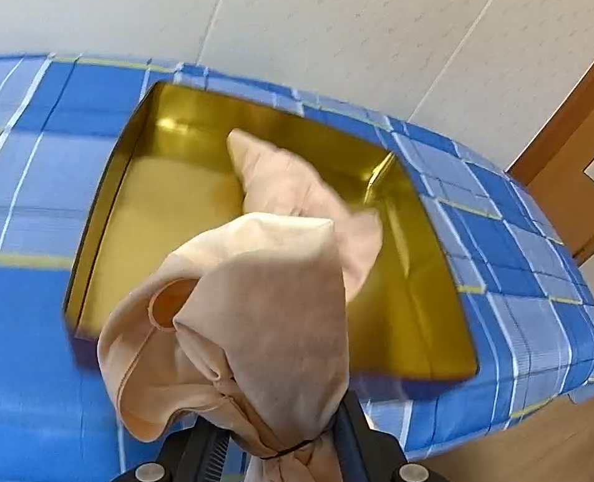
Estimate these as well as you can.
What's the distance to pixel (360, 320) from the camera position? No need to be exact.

About 318 mm.

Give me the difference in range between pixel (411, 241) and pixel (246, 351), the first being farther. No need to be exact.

Around 285 mm, I think.

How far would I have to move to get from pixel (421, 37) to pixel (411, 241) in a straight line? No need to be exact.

My estimate is 404 mm.

